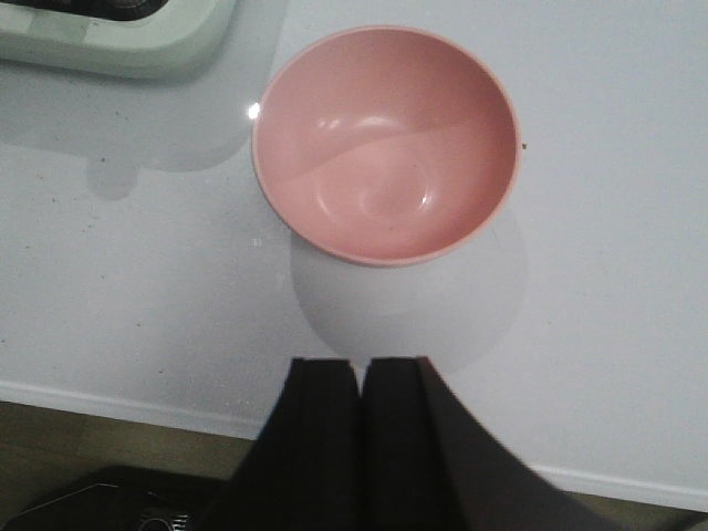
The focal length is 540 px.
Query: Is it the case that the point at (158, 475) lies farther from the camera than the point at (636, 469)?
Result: Yes
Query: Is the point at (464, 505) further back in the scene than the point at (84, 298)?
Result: No
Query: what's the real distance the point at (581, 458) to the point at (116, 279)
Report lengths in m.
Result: Around 0.268 m
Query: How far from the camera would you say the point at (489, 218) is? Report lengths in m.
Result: Around 0.253 m
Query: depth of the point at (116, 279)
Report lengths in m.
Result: Around 0.311 m
